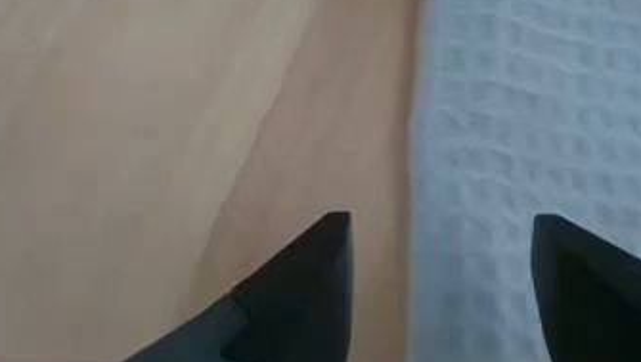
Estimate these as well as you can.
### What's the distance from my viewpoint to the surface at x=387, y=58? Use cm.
~15 centimetres.

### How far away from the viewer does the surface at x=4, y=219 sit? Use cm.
~14 centimetres.

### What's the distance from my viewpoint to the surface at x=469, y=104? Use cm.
~14 centimetres.

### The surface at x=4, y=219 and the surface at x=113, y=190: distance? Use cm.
~2 centimetres.

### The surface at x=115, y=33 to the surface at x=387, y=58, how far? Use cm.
~7 centimetres.

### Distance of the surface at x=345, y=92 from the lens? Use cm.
~15 centimetres.

